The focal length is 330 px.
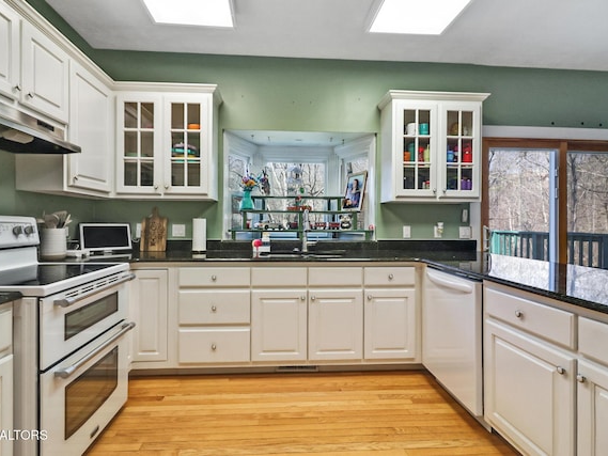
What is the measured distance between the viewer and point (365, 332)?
7.88ft

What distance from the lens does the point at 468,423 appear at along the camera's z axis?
1868 millimetres

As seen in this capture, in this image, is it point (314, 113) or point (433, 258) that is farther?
point (314, 113)

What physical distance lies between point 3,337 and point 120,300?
2.30 ft

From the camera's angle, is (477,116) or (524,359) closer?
(524,359)

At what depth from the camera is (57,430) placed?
1.27 metres

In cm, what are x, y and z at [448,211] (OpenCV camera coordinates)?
(135, -15, 309)

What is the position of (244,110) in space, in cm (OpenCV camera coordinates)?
(-54, -105, 290)

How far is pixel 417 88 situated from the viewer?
3.03m

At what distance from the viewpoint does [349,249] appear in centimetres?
297

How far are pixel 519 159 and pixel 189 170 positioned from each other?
9.93ft

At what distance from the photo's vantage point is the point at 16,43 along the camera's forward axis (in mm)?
1558

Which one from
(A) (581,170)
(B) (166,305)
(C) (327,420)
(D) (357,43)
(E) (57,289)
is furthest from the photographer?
(A) (581,170)

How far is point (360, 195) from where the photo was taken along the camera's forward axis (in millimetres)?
3107

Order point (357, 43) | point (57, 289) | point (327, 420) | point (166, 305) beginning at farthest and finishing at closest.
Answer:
1. point (357, 43)
2. point (166, 305)
3. point (327, 420)
4. point (57, 289)

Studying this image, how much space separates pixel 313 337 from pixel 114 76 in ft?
9.01

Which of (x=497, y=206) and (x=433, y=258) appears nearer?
(x=433, y=258)

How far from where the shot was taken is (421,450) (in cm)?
165

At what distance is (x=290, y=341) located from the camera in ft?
7.72

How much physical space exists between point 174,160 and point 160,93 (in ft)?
1.76

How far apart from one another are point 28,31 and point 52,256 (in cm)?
129

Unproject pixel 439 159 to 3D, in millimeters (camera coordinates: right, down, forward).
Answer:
(1130, -572, 2758)

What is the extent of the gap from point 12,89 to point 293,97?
199 centimetres
